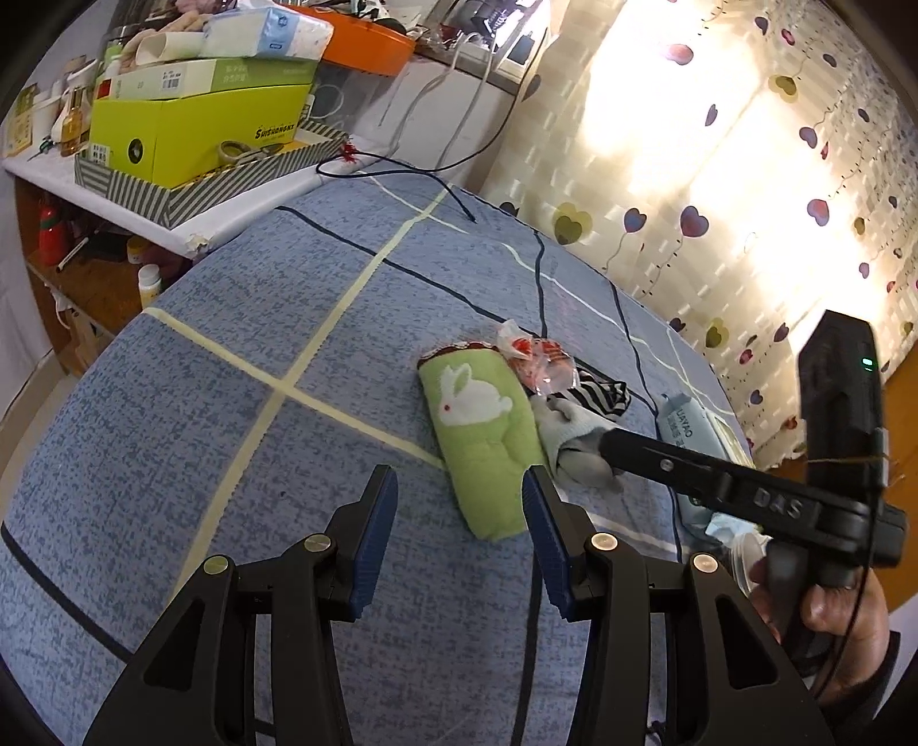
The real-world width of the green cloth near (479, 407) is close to 5.4 centimeters.
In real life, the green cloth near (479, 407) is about 10.9 centimeters long.
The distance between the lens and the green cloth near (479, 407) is 19.3 centimeters.
